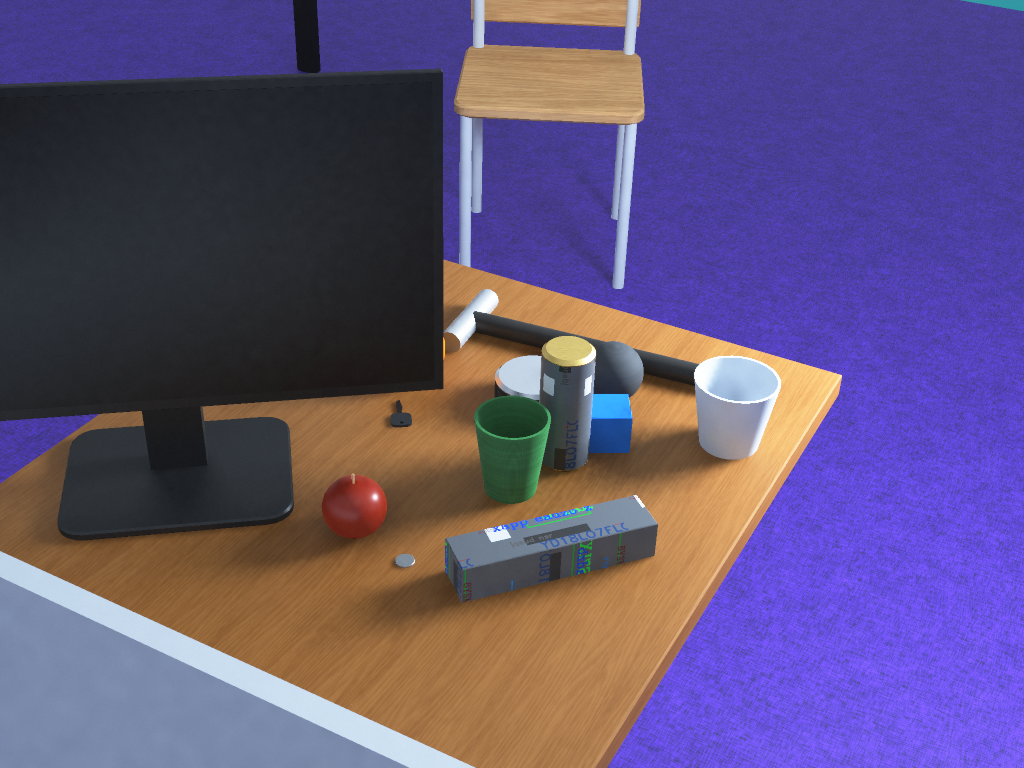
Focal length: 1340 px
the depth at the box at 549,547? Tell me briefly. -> 1.20 metres, roughly.
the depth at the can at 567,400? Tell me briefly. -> 1.31 metres, roughly.
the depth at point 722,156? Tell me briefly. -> 3.99 metres, roughly.
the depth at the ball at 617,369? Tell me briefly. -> 1.42 metres, roughly.
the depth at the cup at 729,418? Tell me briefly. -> 1.34 metres, roughly.
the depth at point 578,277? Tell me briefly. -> 3.35 metres, roughly.
